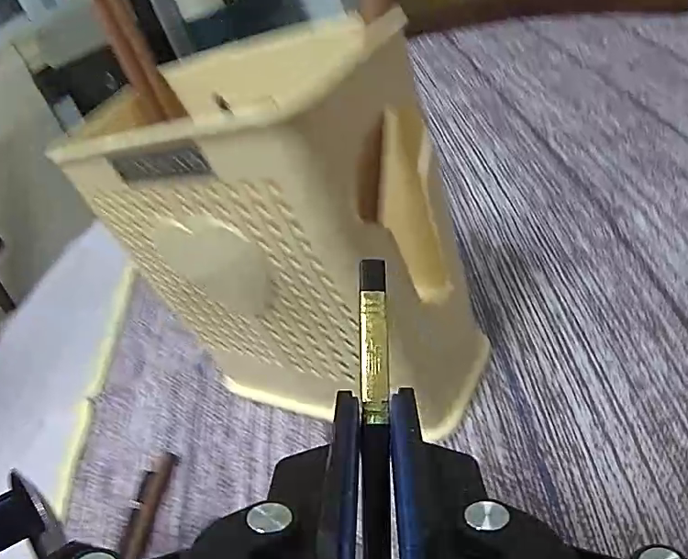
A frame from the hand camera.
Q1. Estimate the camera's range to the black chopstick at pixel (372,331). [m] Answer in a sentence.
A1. Seen from the camera, the black chopstick at pixel (372,331) lies at a depth of 0.129 m.

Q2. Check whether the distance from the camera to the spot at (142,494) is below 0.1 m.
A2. no

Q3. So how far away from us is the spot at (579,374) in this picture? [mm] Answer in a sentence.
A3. In camera coordinates, the spot at (579,374) has a depth of 221 mm.

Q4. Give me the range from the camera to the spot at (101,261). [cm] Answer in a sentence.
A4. The camera sees the spot at (101,261) at a depth of 48.2 cm.

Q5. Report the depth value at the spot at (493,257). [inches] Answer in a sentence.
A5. The spot at (493,257) sits 11.7 in from the camera.

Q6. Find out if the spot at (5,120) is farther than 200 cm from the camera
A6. no

